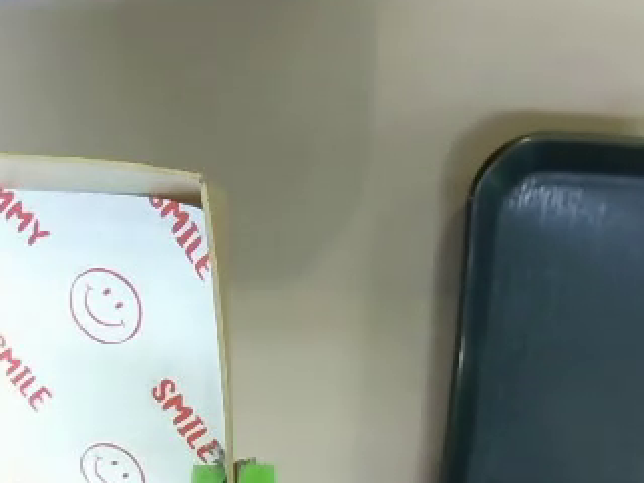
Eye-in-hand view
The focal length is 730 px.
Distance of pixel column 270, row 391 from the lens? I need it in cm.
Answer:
About 34.7 centimeters.
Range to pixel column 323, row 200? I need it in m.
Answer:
Estimated at 0.318 meters.
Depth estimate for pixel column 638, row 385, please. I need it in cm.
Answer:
33.5 centimeters or so.
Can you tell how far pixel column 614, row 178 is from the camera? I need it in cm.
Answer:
Maybe 30.6 centimeters.
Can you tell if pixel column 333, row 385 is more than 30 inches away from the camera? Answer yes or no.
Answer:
No
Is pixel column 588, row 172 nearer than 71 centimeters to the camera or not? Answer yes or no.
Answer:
Yes
